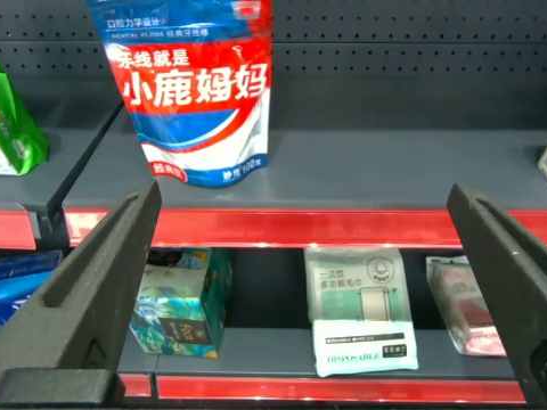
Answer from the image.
Of the spot at pixel (238, 105) and the spot at pixel (446, 16), nearest the camera position is the spot at pixel (238, 105).
As the crow flies, the spot at pixel (282, 113) to the spot at pixel (8, 138) is thirty centimetres.
Along the camera's viewing axis, the spot at pixel (230, 70) is thirty-three centimetres out.
Looking through the camera, the spot at pixel (282, 113) is about forty-nine centimetres away.
The nearer to the camera, of the spot at pixel (290, 354) and the spot at pixel (8, 138), is the spot at pixel (8, 138).
The camera is separated from the spot at pixel (163, 230) by thirty-five centimetres.
The estimated distance from the spot at pixel (238, 105) to the spot at pixel (230, 70) is three centimetres.
